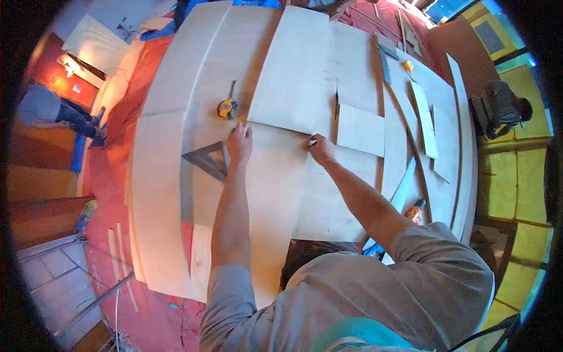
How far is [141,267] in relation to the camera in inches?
22.66

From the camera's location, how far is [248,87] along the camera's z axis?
25.53 inches

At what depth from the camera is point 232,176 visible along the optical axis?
48.7cm

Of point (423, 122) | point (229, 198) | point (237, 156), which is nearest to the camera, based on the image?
point (229, 198)

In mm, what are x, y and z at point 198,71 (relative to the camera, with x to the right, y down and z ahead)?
(-380, -498, 640)

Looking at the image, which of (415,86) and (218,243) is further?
(415,86)

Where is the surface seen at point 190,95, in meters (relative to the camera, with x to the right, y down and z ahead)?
(-0.390, -0.369, 0.633)

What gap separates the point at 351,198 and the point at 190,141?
613 mm

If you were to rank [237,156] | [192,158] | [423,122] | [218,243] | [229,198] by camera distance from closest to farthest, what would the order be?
[218,243], [229,198], [237,156], [192,158], [423,122]

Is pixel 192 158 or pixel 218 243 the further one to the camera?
pixel 192 158

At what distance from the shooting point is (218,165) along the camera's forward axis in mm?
663

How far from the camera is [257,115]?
0.64 metres

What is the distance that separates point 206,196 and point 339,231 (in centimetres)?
56.0

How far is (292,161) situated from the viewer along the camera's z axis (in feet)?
2.23

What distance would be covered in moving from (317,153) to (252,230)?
0.39m

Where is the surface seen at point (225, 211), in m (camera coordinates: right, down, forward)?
(-0.138, 0.072, 0.420)

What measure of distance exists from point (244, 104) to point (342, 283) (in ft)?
2.16

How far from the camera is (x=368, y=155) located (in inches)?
28.22

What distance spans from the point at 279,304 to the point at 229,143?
0.48m

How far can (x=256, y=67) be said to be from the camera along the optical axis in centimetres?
64.8

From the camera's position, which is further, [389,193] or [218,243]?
[389,193]

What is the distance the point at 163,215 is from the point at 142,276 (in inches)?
19.99

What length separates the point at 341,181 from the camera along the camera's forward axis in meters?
0.52
